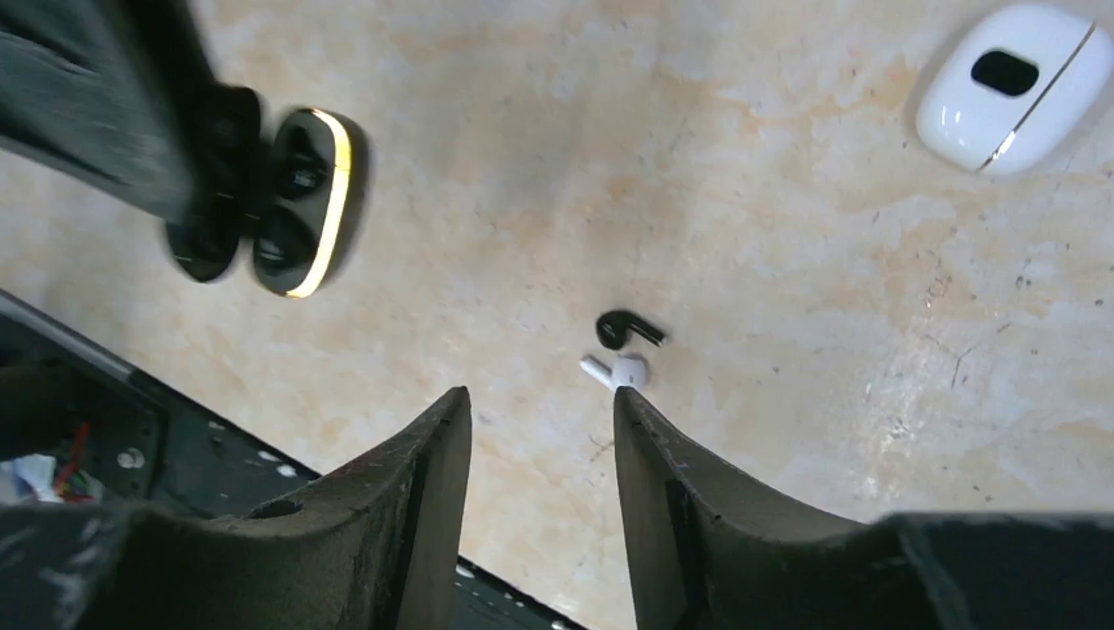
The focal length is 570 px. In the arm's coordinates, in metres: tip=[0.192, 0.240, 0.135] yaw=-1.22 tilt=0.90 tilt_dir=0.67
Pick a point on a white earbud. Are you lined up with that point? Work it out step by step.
White earbud: at (628, 366)
Spot straight below the gripper: (641, 358)
Gap right in the image ≈ -0.004 m
Gap up in the image ≈ -0.003 m
Image right, in the arm's axes = (cos(yaw), sin(yaw)) = (cos(-1.22), sin(-1.22)) = (0.344, -0.939)
Image up, in the arm's axes = (-sin(yaw), cos(yaw)) = (0.939, 0.344)
Move = gap right · image right + gap up · image up = -0.004 · (0.344, -0.939) + (-0.003) · (0.939, 0.344) = (-0.004, 0.003) m
Target = tip + move = (0.192, 0.240) + (-0.004, 0.003) = (0.188, 0.243) m
Length of the move = √((-0.004)² + 0.003²) = 0.005 m
Lined up (within 0.02 m)? 0.005 < 0.02, so yes
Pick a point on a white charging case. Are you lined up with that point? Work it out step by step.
White charging case: at (1014, 88)
Spot straight below the gripper: (641, 358)
Gap right in the image ≈ 0.130 m
Gap up in the image ≈ 0.097 m
Image right, in the arm's axes = (cos(yaw), sin(yaw)) = (cos(-1.22), sin(-1.22)) = (0.344, -0.939)
Image up, in the arm's axes = (-sin(yaw), cos(yaw)) = (0.939, 0.344)
Move = gap right · image right + gap up · image up = 0.130 · (0.344, -0.939) + 0.097 · (0.939, 0.344) = (0.136, -0.089) m
Target = tip + move = (0.192, 0.240) + (0.136, -0.089) = (0.328, 0.151) m
Length of the move = √(0.136² + (-0.089)²) = 0.163 m
Lined up (within 0.02 m)? 0.163 ≥ 0.02, so no
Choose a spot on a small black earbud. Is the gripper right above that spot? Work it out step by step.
Small black earbud: at (616, 322)
Spot straight below the gripper: (641, 358)
Gap right in the image ≈ -0.010 m
Gap up in the image ≈ 0.016 m
Image right, in the arm's axes = (cos(yaw), sin(yaw)) = (cos(-1.22), sin(-1.22)) = (0.344, -0.939)
Image up, in the arm's axes = (-sin(yaw), cos(yaw)) = (0.939, 0.344)
Move = gap right · image right + gap up · image up = -0.010 · (0.344, -0.939) + 0.016 · (0.939, 0.344) = (0.012, 0.015) m
Target = tip + move = (0.192, 0.240) + (0.012, 0.015) = (0.204, 0.255) m
Length of the move = √(0.012² + 0.015²) = 0.019 m
Lined up (within 0.02 m)? 0.019 < 0.02, so yes
